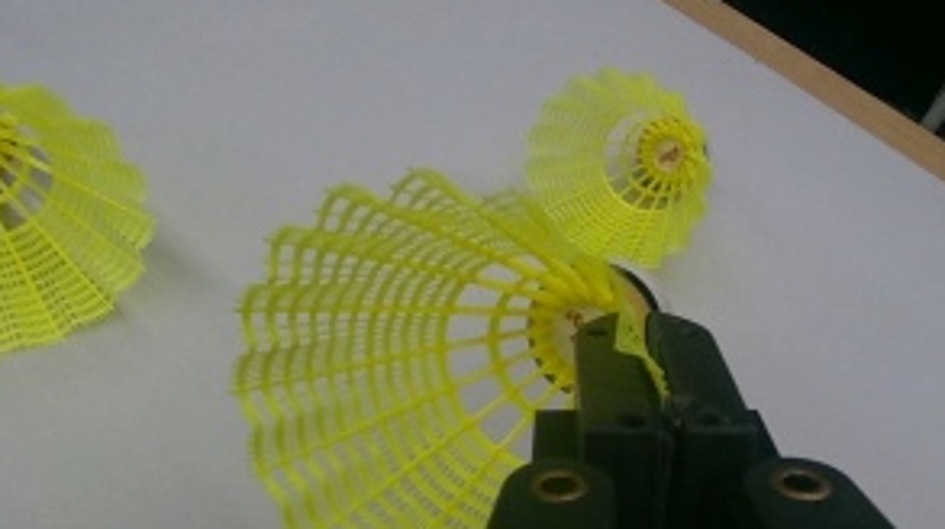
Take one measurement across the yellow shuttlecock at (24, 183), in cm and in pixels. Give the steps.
Physical size ≈ 6.1 cm
Edges: (24, 88), (24, 346)
Size in the image = 346 − 88 = 258 px
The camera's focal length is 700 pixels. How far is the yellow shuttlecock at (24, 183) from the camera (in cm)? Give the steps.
Depth = focal length × physical size ÷ size in the image = 700 × 6.1 ÷ 258 = 16.6 cm
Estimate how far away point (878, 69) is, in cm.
163.7
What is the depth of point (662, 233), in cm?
24.3
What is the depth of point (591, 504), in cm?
7.0
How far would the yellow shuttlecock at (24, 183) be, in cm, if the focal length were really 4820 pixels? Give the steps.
Depth = focal length × physical size ÷ size in the image = 4820 × 6.1 ÷ 258 = 114.0 cm
